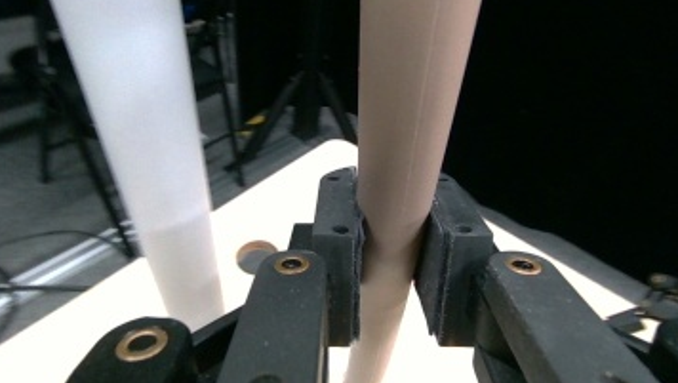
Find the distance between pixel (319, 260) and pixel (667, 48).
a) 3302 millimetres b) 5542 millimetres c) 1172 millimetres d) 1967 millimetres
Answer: c
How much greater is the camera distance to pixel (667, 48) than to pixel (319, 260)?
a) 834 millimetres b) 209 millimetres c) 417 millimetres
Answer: a
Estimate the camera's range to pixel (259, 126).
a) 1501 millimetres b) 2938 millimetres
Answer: a
